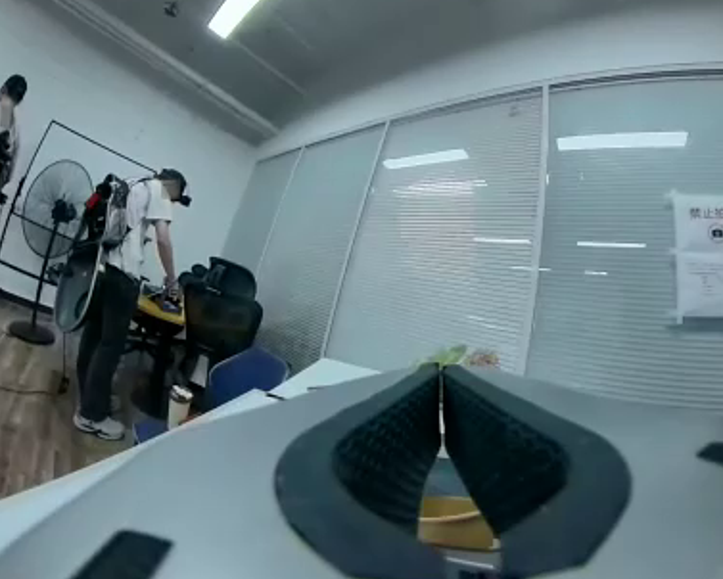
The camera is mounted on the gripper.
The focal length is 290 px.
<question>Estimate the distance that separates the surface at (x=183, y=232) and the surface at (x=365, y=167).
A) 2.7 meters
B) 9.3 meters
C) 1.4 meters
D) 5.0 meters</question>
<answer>A</answer>
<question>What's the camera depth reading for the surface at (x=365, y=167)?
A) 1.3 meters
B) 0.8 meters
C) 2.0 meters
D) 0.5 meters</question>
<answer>C</answer>
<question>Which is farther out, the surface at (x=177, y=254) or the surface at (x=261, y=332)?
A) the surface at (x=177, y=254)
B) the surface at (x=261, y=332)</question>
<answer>A</answer>
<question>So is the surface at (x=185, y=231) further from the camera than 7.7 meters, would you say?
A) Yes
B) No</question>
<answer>B</answer>
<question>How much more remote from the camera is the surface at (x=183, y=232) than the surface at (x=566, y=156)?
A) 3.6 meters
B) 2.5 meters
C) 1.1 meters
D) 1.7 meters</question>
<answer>B</answer>
